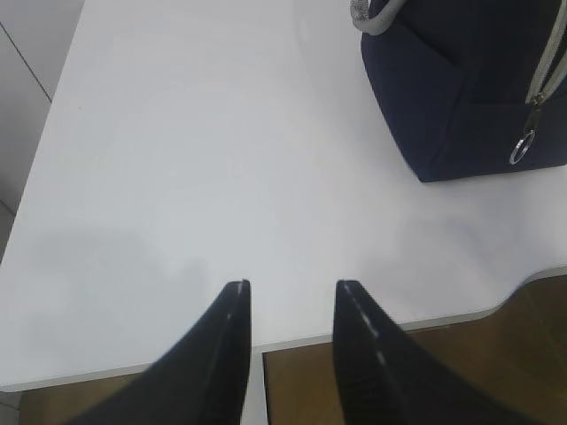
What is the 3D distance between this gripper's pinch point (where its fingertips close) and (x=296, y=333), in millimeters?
237

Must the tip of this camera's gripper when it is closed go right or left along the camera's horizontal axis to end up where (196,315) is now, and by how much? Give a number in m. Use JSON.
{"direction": "left", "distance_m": 0.074}

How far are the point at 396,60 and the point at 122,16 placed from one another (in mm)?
449

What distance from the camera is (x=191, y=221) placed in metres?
0.416

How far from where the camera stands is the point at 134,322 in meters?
0.361

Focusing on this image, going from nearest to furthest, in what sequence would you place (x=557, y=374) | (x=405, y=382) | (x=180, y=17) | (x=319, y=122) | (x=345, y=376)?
1. (x=405, y=382)
2. (x=345, y=376)
3. (x=319, y=122)
4. (x=180, y=17)
5. (x=557, y=374)

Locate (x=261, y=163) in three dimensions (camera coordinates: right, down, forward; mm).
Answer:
(-23, -36, 453)

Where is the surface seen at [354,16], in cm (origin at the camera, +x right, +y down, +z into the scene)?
(6.4, -16.4, 39.7)

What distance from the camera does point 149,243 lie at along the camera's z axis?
0.405 metres

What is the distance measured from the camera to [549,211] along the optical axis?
382 millimetres

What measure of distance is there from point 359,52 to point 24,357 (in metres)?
0.473

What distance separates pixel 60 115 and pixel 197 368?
1.739 ft

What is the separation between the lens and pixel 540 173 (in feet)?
1.335

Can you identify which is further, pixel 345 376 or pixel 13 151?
pixel 13 151

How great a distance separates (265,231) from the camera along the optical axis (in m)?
0.403

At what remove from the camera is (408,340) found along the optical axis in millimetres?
87

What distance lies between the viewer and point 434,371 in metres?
0.076

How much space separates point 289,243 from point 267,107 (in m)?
0.183

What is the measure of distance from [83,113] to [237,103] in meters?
0.185

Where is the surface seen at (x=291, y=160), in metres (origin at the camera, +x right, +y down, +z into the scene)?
(0.008, -0.038, 0.450)

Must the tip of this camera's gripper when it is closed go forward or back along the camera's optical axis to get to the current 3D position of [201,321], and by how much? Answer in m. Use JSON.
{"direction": "back", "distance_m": 0.027}

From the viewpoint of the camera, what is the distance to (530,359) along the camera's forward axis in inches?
38.22

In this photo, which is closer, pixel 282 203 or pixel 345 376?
pixel 345 376

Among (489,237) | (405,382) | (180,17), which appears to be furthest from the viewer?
(180,17)

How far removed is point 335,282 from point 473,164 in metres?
0.162

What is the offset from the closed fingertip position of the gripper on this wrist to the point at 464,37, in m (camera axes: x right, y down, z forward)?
(0.122, -0.145, 0.182)

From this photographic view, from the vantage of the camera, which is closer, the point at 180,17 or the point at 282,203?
the point at 282,203
